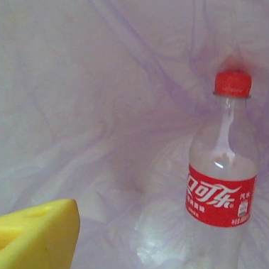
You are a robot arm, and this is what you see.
How much space is there between your fingertips and the cola bottle seen at (223,188)?
a. 14.3 centimeters
b. 20.9 centimeters
a
